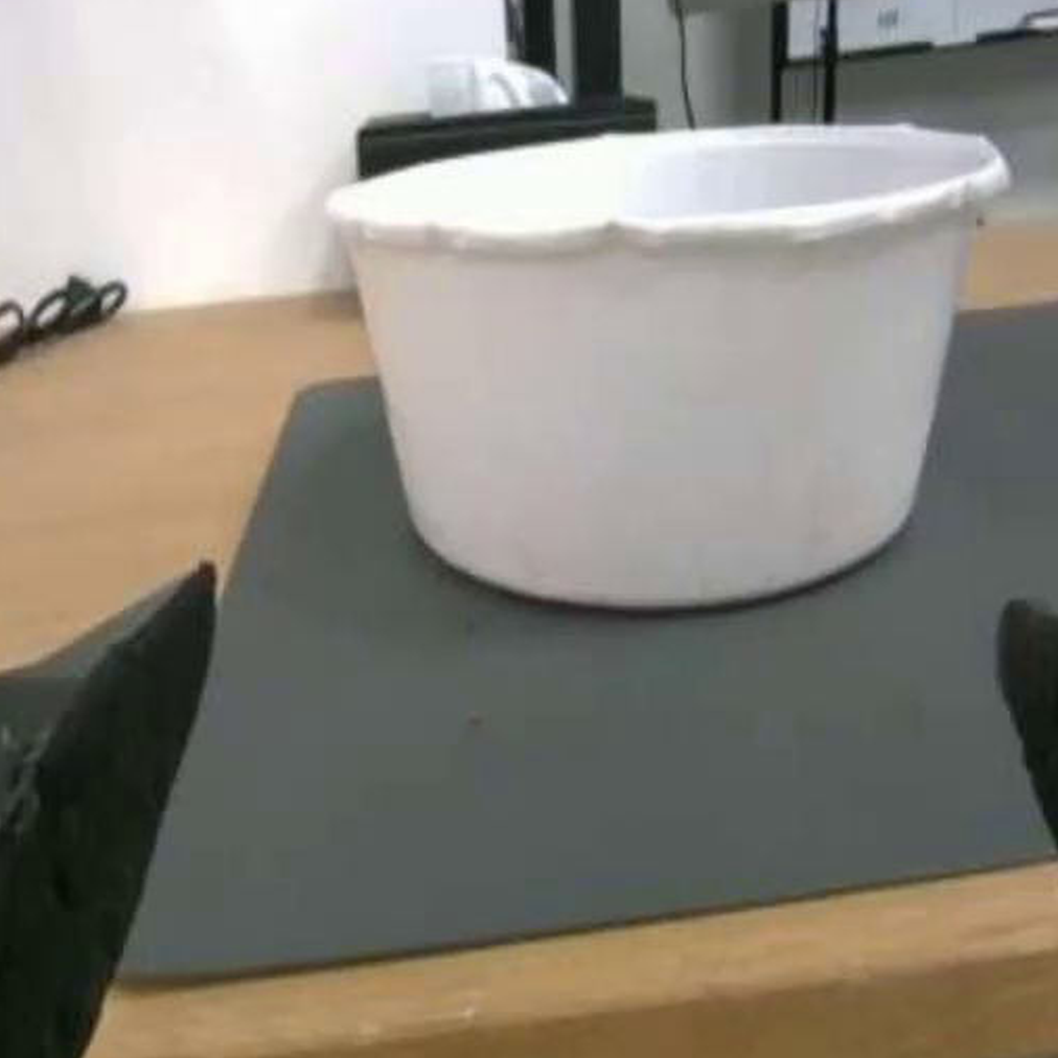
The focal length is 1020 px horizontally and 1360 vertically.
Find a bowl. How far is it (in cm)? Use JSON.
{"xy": [668, 356], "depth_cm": 29.2}
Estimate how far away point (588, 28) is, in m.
0.903
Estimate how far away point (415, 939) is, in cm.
22.7
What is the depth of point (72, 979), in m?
0.095
